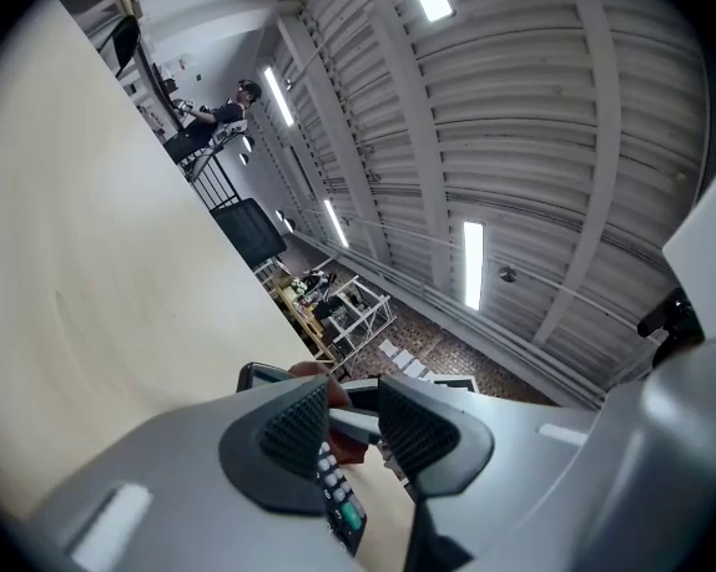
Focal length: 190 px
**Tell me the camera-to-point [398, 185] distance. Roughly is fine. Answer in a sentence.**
Along the camera's viewing axis, point [398, 185] is 9ft out.

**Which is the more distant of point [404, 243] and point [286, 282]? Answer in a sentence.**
Of point [404, 243] and point [286, 282], the one sitting further away is point [404, 243].

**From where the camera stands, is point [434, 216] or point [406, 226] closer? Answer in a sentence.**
Weighing point [434, 216] against point [406, 226] for camera distance, the nearer is point [434, 216].

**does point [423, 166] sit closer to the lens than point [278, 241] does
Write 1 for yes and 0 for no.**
0

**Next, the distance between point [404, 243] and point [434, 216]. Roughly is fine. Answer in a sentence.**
The estimated distance from point [434, 216] to point [404, 243] is 4ft.

